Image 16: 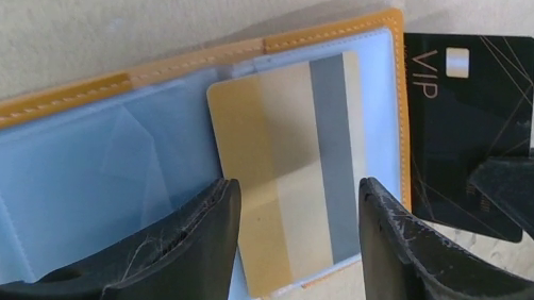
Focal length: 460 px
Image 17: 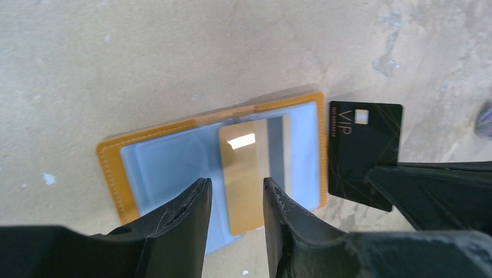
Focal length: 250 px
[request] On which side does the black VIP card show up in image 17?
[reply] right
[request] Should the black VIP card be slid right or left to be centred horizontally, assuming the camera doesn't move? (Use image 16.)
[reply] left
